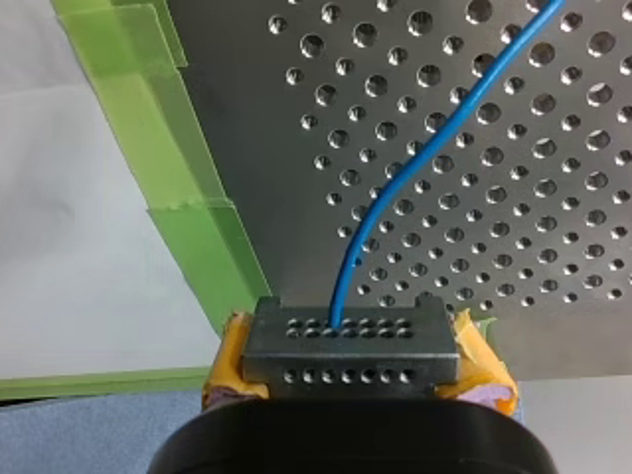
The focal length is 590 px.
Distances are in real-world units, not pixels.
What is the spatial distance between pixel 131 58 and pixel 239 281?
0.126m

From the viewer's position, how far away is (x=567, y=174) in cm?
24.5

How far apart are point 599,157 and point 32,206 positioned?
265 millimetres

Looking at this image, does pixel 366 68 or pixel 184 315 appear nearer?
pixel 366 68

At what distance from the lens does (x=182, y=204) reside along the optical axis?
28.6cm

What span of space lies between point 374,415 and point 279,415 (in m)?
0.014

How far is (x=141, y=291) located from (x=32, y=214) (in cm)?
6.8

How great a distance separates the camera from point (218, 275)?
316mm

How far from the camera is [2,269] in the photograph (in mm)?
341

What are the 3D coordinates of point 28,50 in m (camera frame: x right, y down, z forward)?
(-0.115, -0.074, 0.245)

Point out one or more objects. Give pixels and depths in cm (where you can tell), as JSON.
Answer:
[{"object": "blue cable", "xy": [411, 166]}, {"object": "dark grey block", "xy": [352, 336], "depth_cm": 11.4}]

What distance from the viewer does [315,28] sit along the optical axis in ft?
0.721

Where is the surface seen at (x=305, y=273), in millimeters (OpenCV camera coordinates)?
(-6, 19, 306)

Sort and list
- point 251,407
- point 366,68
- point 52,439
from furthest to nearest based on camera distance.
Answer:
point 52,439
point 366,68
point 251,407

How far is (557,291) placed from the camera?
0.290 m

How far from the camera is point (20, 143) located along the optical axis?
0.913 feet

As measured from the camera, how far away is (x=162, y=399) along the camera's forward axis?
422mm

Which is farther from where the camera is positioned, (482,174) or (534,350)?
(534,350)
